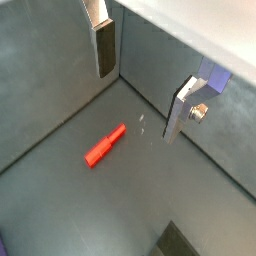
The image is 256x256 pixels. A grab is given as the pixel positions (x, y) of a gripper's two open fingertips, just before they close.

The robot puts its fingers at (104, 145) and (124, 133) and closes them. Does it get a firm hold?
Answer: No

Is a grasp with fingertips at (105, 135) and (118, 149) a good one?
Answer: Yes

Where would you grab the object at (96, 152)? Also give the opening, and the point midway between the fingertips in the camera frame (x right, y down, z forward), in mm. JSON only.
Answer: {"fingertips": [[97, 134], [114, 163]], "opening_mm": 68, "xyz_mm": [-41, 31, 335]}

